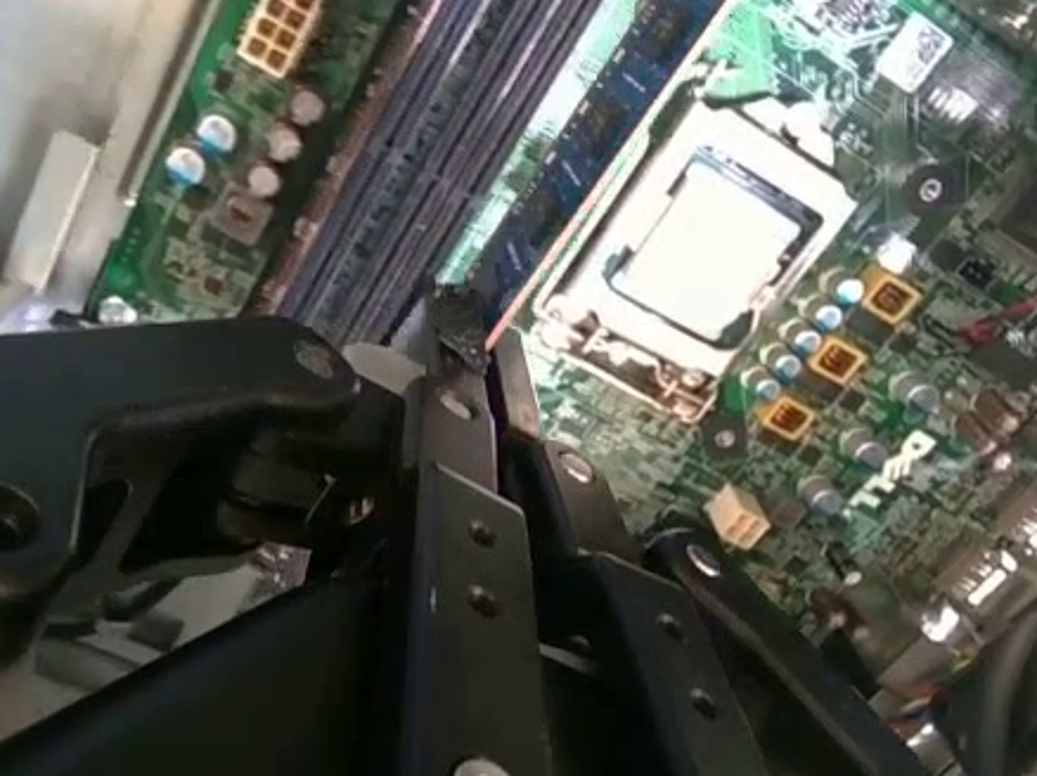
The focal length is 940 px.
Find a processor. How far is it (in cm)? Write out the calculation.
Pixel: (704, 242)
Edge pixels: (664, 318), (753, 192)
Size in pixels = √((753 - 664)² + (318 - 192)²) = 154 px
True size ≈ 3.4 cm
Depth = focal length × true size / size in pixels = 940 × 3.4 / 154 = 20.8 cm
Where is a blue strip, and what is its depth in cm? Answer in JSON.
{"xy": [654, 69], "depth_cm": 14.2}
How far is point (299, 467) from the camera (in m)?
0.109
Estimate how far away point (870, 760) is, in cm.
9.0
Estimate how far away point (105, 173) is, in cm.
21.4
